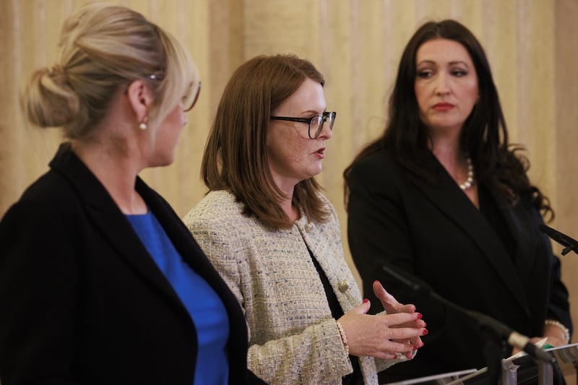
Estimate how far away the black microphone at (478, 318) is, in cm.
283.4
